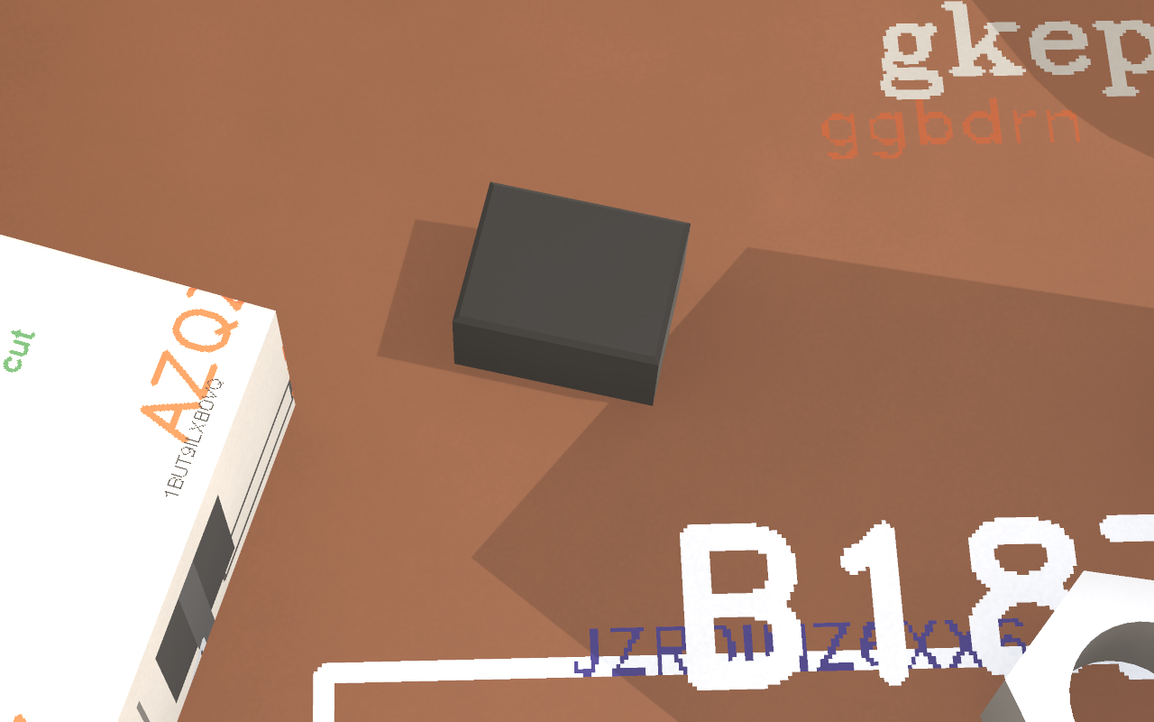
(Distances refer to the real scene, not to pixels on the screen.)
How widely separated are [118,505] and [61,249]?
75mm

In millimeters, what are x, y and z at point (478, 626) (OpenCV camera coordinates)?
(-16, 43, 367)

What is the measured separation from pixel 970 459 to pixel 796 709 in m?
0.053

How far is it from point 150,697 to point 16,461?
0.040 meters

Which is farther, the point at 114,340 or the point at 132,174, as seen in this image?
the point at 132,174

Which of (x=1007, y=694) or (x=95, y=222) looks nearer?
(x=1007, y=694)

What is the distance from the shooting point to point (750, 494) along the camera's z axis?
0.378 meters

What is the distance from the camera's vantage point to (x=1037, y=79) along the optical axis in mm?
413

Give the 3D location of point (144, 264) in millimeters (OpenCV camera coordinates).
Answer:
(-75, -17, 392)

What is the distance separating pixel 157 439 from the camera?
338 mm

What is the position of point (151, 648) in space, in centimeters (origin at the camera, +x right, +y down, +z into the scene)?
(-6.1, 4.2, 32.9)

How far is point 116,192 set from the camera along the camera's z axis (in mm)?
398

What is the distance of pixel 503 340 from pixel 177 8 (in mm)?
95

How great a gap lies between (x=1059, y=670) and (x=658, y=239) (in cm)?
9.5

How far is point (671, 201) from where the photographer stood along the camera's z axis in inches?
15.75

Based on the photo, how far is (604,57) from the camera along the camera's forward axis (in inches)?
16.22

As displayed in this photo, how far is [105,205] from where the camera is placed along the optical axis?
1.301 ft

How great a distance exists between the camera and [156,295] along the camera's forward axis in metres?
0.348

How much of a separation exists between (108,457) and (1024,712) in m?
0.142

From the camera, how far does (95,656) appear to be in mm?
324
